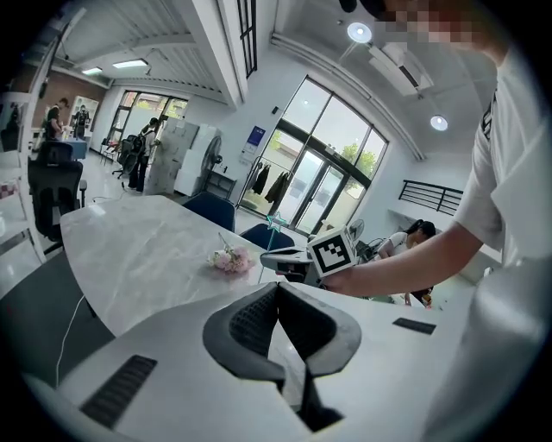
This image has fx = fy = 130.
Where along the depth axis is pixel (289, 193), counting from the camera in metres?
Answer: 3.99 meters.
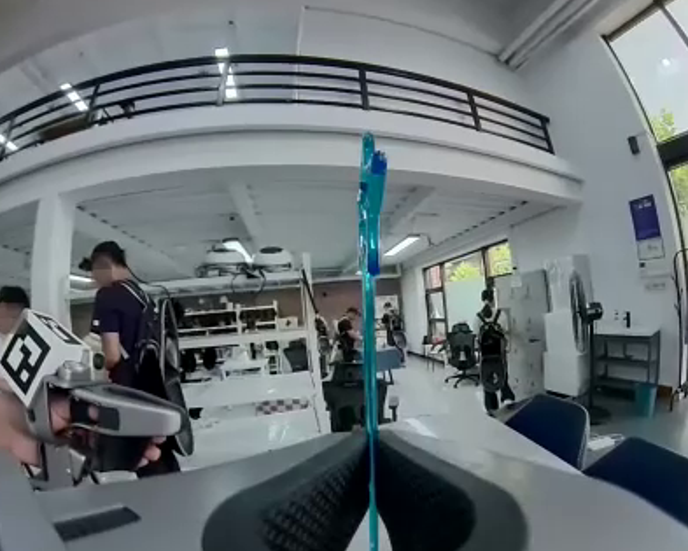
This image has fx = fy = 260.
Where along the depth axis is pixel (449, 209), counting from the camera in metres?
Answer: 3.88 meters.
